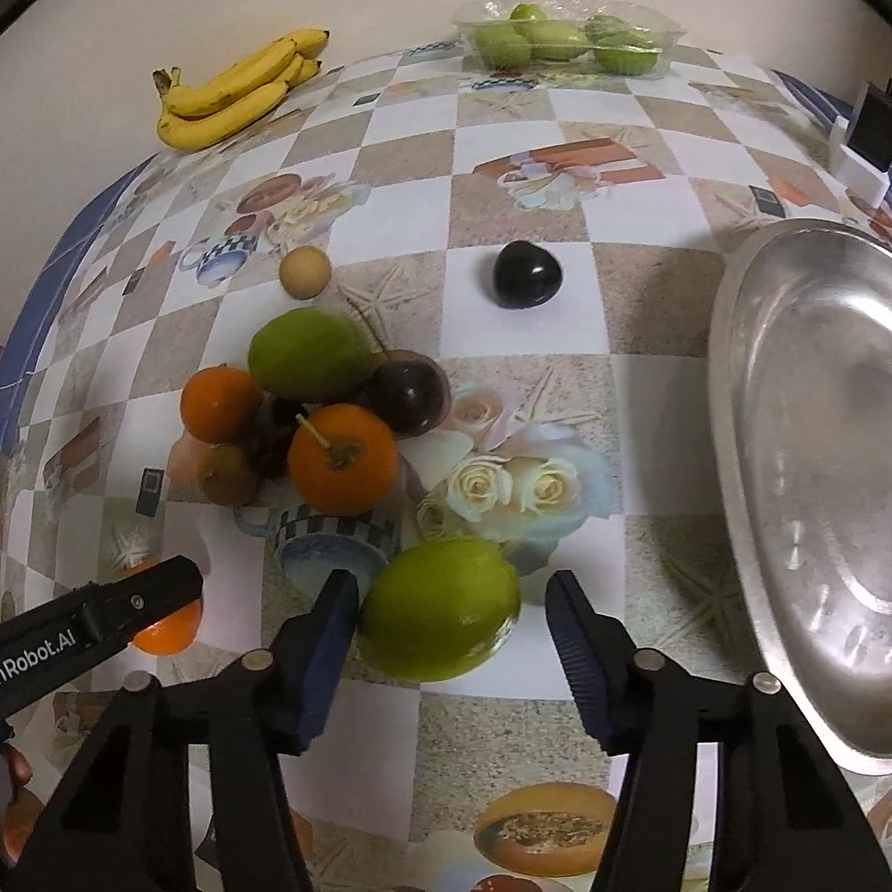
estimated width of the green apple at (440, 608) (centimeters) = 4.4
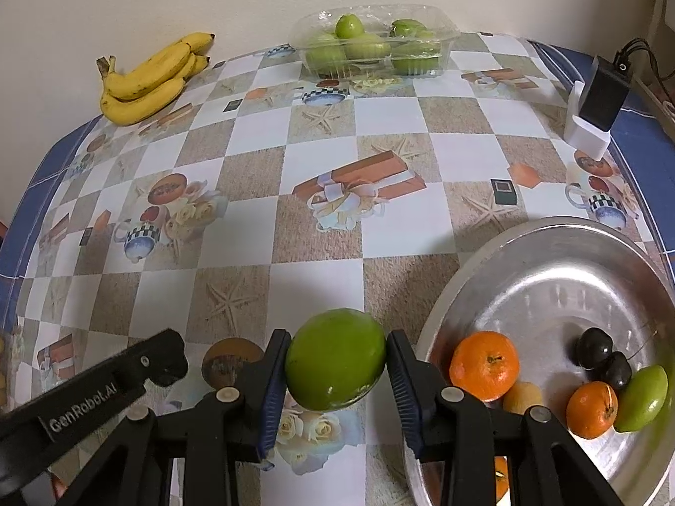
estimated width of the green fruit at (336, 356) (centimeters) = 3.5
